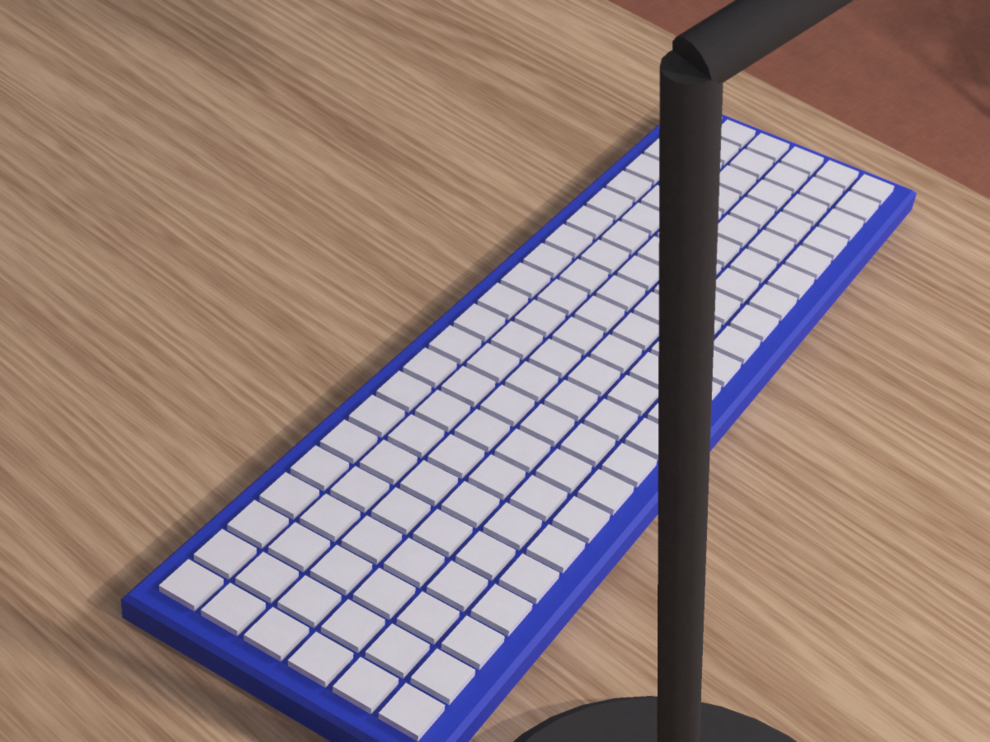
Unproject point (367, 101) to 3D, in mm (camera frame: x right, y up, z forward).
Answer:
(-66, 139, 909)

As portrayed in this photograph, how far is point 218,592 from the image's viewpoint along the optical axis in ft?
2.06

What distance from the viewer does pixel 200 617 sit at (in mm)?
617

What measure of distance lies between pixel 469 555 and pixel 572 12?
449mm

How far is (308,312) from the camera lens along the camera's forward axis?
0.77 meters

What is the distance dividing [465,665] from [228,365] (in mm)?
198

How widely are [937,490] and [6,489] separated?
1.221 feet

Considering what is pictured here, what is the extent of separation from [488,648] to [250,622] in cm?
8.4

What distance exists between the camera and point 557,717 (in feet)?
1.95

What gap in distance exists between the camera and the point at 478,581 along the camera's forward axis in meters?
0.64

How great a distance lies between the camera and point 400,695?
59.5 cm

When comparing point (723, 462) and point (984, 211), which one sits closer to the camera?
point (723, 462)

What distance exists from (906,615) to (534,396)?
0.17 metres

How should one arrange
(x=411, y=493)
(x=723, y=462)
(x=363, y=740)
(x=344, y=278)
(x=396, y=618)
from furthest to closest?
(x=344, y=278)
(x=723, y=462)
(x=411, y=493)
(x=396, y=618)
(x=363, y=740)

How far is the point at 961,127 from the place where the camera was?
97.40 inches

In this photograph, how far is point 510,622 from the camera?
62.4 centimetres

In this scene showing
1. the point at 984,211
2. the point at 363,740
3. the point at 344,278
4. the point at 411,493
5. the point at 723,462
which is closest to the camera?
the point at 363,740

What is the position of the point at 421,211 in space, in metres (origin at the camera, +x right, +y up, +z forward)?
(-0.035, 0.076, 0.839)

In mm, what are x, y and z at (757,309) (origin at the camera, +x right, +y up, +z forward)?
(116, 27, 777)

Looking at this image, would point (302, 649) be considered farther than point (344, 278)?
No

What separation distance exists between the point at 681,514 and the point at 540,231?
1.344 ft

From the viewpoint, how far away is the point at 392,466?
0.68 metres

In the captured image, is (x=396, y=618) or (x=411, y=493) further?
(x=411, y=493)
